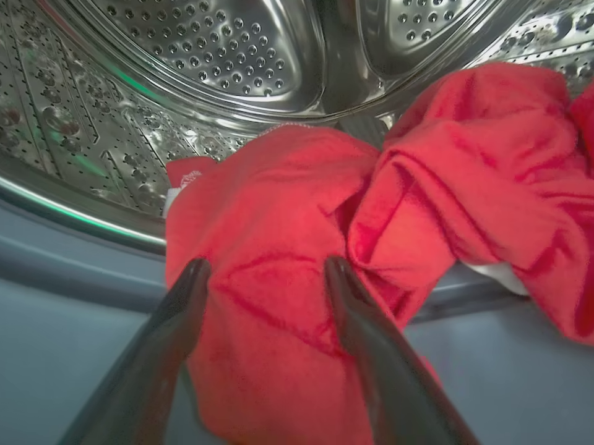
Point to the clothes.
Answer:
(459, 186)

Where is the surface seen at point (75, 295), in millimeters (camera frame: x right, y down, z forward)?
(-85, 28, 107)

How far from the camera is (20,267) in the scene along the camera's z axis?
99 mm

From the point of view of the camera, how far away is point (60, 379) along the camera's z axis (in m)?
0.09

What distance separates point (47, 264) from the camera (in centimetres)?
10.8

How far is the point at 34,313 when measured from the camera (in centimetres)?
9.3

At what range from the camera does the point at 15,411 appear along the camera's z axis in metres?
0.07

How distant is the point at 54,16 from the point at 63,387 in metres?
0.29

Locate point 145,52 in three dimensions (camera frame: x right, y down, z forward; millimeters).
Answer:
(-146, -166, 272)

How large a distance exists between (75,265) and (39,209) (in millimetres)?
33

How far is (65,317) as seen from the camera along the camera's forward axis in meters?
0.10

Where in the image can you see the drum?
(218, 56)

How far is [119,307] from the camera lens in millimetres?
115

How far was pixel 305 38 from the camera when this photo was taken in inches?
11.67

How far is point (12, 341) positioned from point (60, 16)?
27.7cm
